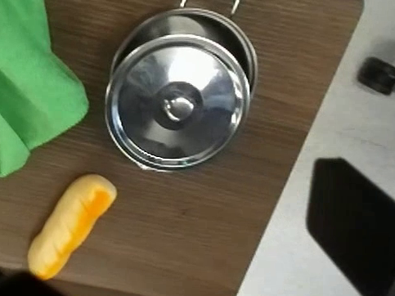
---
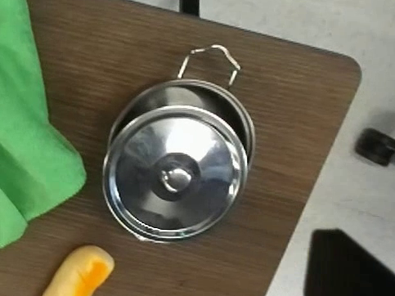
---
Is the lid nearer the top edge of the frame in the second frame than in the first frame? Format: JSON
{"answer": "no"}
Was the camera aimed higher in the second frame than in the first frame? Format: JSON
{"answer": "yes"}
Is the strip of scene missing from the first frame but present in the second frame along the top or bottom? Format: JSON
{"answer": "top"}
